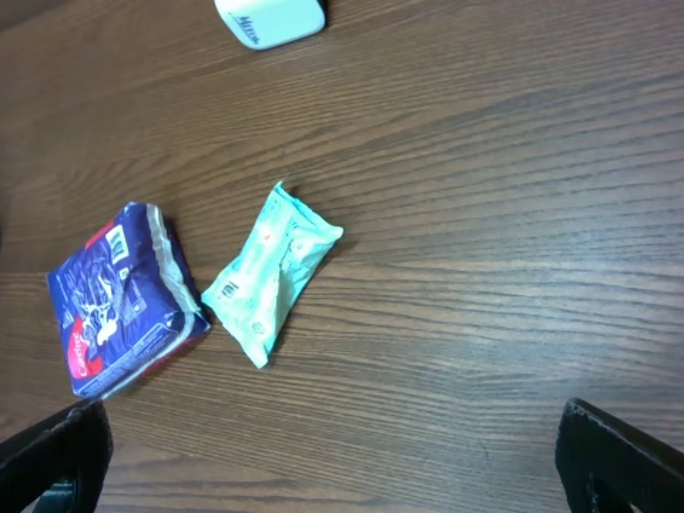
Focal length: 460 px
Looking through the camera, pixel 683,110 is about 0.284 m away.
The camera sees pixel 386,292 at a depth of 0.342 m.
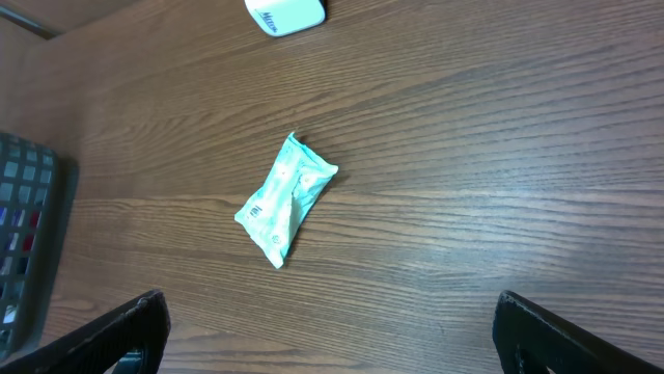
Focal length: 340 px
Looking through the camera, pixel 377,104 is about 0.362 m away.
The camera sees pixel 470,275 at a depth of 0.289 m.
